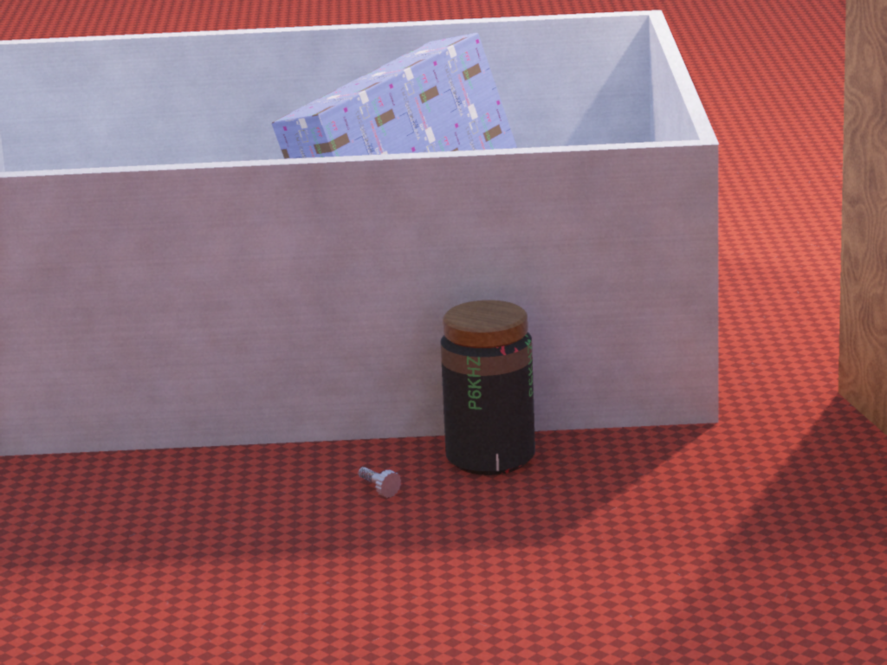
Compute the depth of the jar at (488, 387) in camera coordinates. A rough figure will do. Answer in a sentence.
The distance between the lens and the jar at (488, 387) is 169 cm.
The point at (167, 119) is less than 400 cm from camera, true? Answer yes or no.
yes
how far the point at (65, 344) from the point at (623, 222)
A rough figure will do. Answer in a sentence.
The 3D distance between the point at (65, 344) and the point at (623, 222) comes to 42 cm.
Estimate the camera's range to the point at (65, 344). A rough figure will do. Answer in a sentence.
The estimated depth of the point at (65, 344) from the camera is 176 cm.
The point at (366, 36) is further than the point at (154, 179) by how much? A rough figure will do. Answer in a sentence.
From the camera, the point at (366, 36) is more distant than the point at (154, 179) by 36 cm.
How far apart, point to point, are the bolt at (382, 480) and the jar at (488, 387)? A rough figure will do. Answer in a sentence.
As the crow flies, the bolt at (382, 480) to the jar at (488, 387) is 10 cm.
depth from camera for the point at (702, 249)
A rough figure will do. Answer in a sentence.
The distance from the camera to the point at (702, 249) comes out to 174 cm.
Calculate the distance from the point at (167, 119) to the point at (366, 36). A rough figure will do. Answer in a sentence.
The point at (167, 119) and the point at (366, 36) sit about 19 cm from each other.
